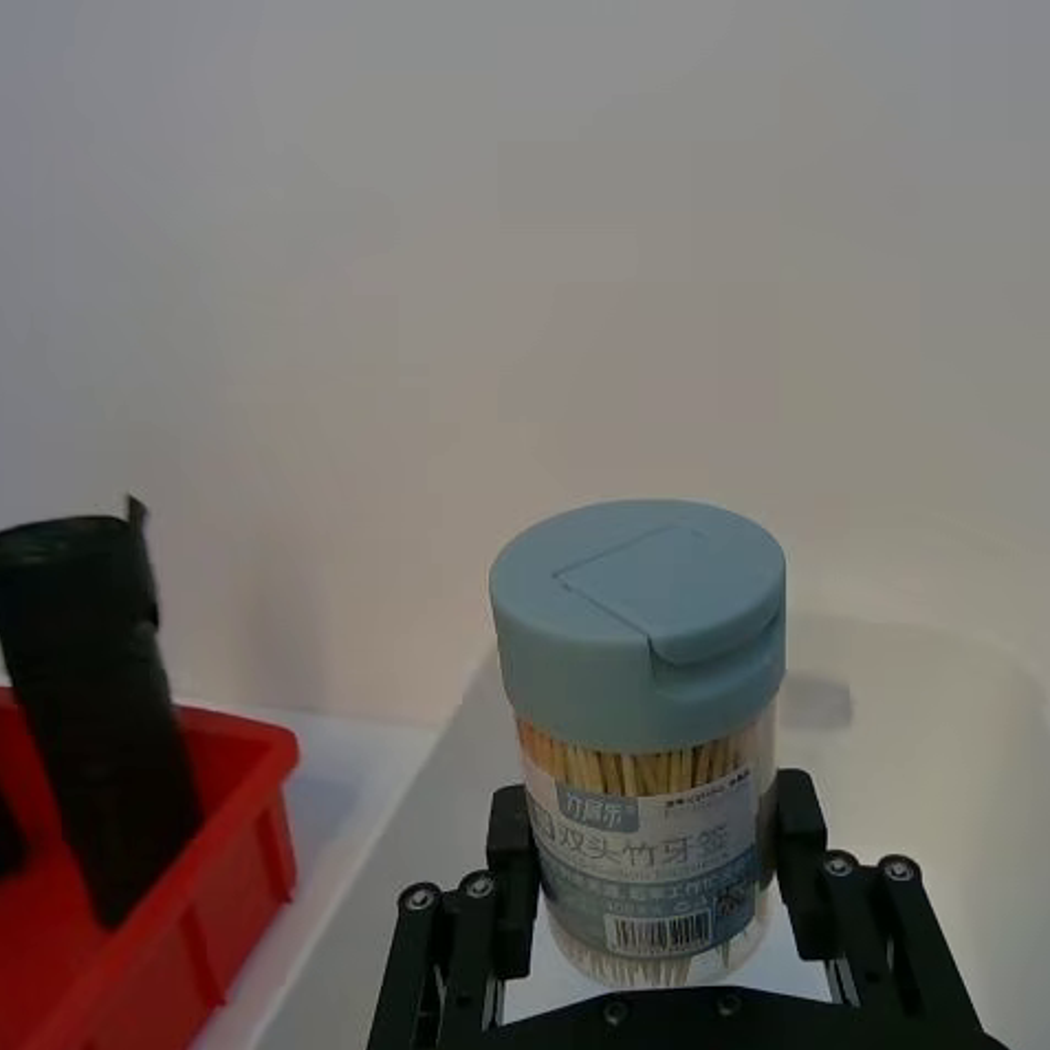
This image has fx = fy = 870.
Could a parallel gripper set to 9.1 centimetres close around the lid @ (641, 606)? yes
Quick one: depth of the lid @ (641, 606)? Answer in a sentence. The camera sees the lid @ (641, 606) at a depth of 0.121 metres.
